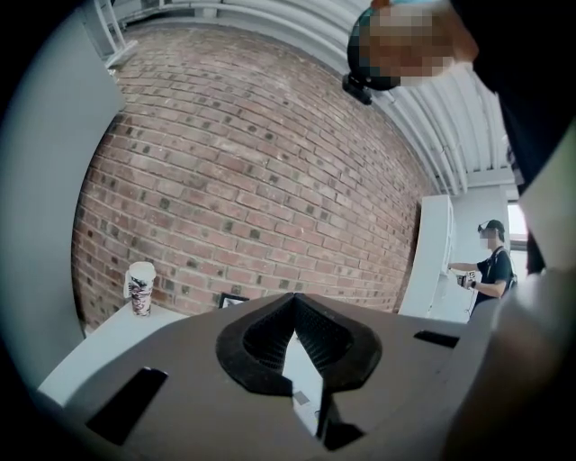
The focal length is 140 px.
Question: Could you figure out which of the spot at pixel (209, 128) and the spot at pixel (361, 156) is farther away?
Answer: The spot at pixel (361, 156)

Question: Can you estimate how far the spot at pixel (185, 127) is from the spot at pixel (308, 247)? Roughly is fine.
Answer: 718 mm

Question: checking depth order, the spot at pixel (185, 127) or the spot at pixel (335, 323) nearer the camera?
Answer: The spot at pixel (335, 323)

